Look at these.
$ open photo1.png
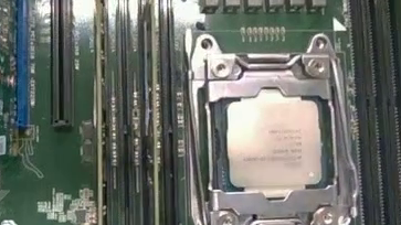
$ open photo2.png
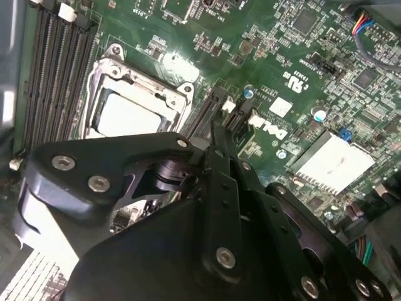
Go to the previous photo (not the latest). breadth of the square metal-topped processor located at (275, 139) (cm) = 4
